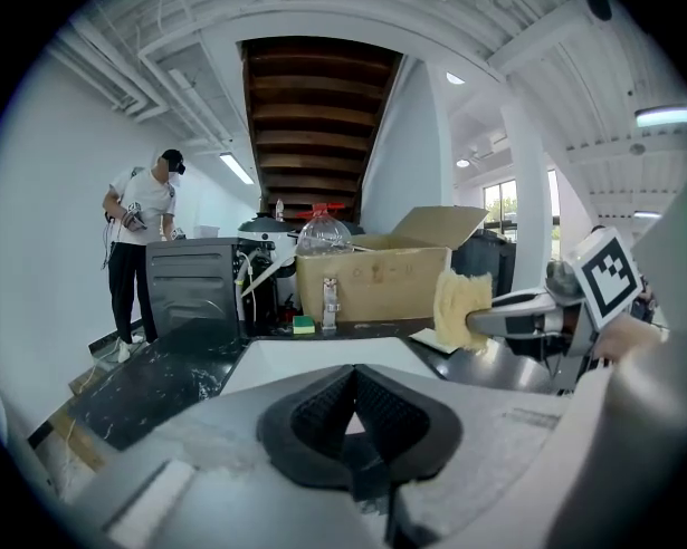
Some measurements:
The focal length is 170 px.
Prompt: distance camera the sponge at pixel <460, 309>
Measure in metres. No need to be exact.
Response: Depth: 0.17m.

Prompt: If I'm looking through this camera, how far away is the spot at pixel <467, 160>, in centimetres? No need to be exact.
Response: Its depth is about 360cm.

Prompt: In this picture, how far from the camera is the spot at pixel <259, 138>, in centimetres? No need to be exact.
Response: Maybe 138cm.

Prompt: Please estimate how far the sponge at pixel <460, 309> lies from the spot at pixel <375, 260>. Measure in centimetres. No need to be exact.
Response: Approximately 37cm.

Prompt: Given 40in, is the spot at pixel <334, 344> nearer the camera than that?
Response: Yes

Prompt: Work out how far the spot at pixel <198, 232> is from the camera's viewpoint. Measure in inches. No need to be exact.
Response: The camera is 30in from the spot at pixel <198, 232>.

